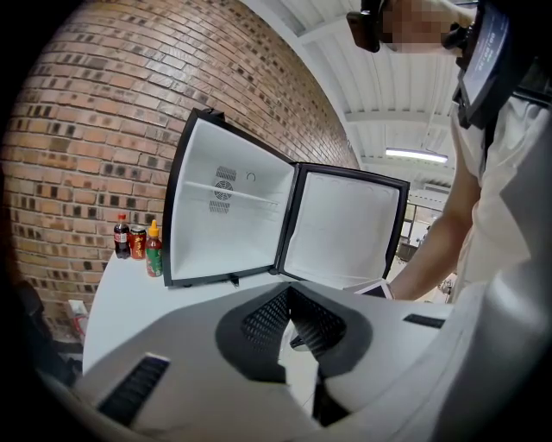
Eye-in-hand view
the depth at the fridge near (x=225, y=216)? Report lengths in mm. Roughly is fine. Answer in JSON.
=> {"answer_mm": 557}
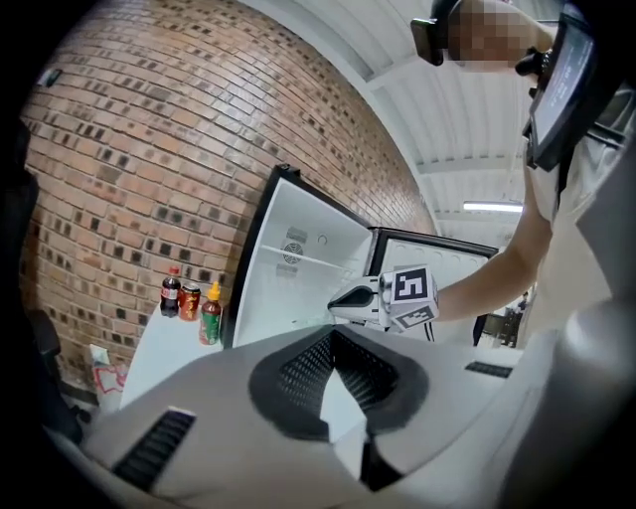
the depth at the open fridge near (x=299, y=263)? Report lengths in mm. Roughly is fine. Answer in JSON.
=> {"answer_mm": 602}
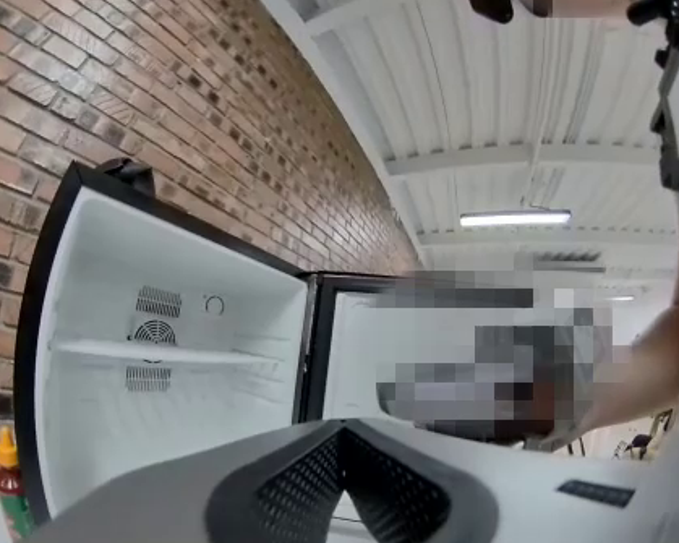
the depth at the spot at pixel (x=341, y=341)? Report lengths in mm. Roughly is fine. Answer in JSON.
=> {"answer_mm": 412}
